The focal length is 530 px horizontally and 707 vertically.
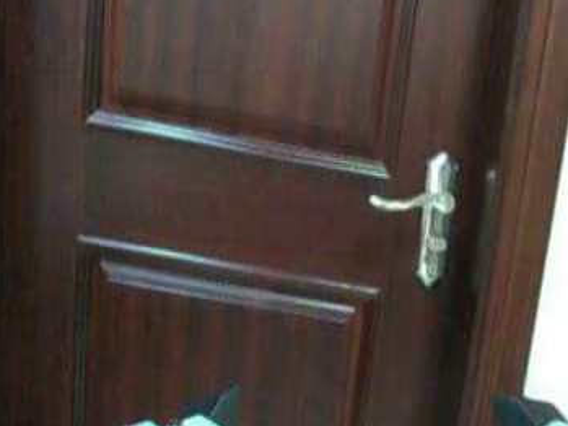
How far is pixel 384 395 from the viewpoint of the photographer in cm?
77.8

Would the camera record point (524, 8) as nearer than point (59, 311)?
Yes

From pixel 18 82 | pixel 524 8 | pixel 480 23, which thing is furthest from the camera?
pixel 18 82

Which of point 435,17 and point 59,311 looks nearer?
point 435,17

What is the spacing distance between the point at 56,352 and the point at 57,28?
1.138 ft

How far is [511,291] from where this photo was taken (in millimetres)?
631

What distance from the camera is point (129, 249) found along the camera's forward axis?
2.577 ft

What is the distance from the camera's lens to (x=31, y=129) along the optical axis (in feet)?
2.537

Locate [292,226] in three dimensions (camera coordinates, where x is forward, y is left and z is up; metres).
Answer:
(0.761, -0.014, -0.016)

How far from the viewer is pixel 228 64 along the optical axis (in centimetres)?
74.5

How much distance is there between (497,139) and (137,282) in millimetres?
522

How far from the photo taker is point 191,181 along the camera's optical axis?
2.514 feet

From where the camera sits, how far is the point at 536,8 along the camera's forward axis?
601 millimetres

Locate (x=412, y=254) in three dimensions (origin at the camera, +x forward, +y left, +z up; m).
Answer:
(0.748, -0.186, -0.045)

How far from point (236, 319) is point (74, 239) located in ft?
0.806

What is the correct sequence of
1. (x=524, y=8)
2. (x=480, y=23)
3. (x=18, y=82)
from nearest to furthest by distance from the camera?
(x=524, y=8) → (x=480, y=23) → (x=18, y=82)

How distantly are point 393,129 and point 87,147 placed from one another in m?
0.427

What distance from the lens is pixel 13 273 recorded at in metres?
0.802

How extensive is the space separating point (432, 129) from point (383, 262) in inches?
6.23

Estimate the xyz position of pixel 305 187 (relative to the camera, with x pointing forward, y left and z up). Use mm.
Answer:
(753, -32, 26)

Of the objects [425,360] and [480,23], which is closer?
[480,23]

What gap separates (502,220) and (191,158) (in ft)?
1.389

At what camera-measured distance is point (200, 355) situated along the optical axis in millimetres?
797
